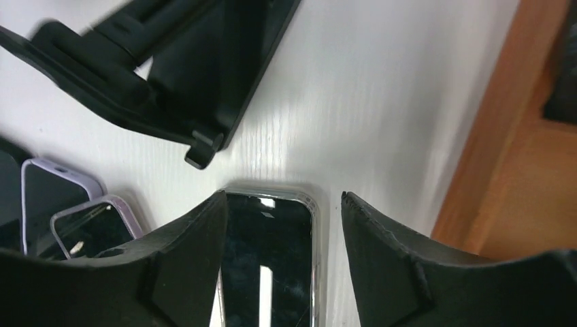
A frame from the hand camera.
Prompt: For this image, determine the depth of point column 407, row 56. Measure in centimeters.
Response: 15.5 cm

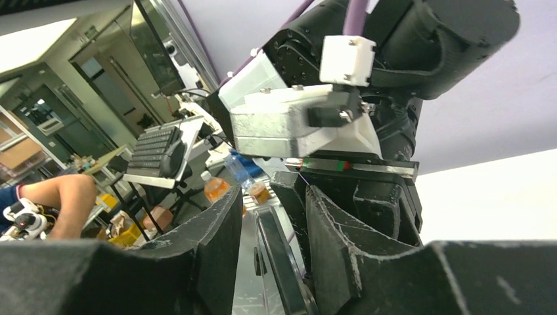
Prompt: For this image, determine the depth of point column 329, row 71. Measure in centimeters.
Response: 13.0 cm

